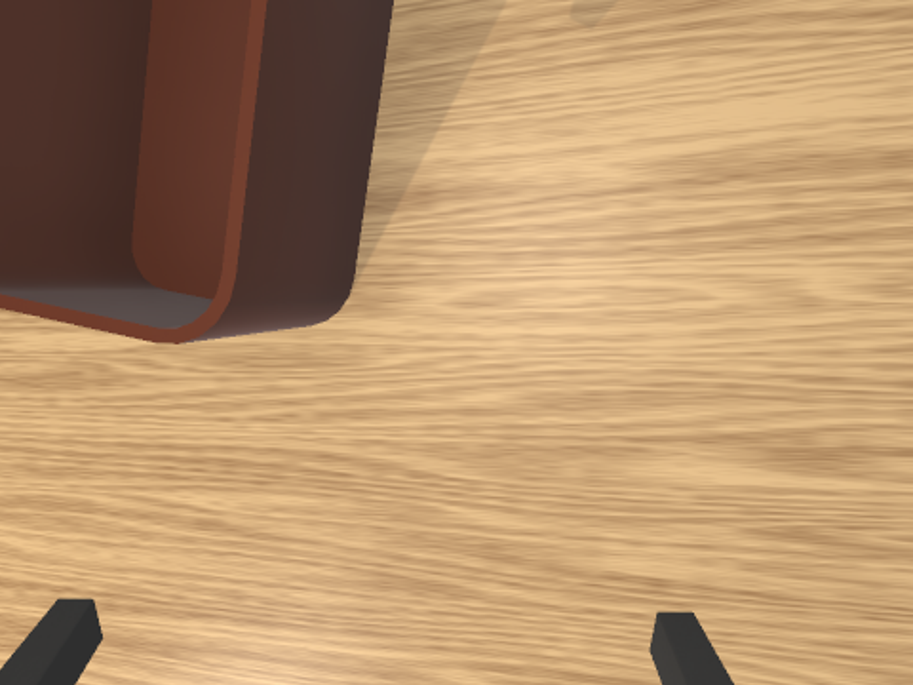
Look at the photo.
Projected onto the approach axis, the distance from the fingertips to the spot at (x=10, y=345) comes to 0.130m.
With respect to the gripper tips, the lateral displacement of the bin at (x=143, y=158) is 0.086m left.
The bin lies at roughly 0.220m from the camera.
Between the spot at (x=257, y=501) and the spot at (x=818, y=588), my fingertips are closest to the spot at (x=257, y=501).
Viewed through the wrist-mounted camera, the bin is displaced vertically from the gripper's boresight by 0.075m up.
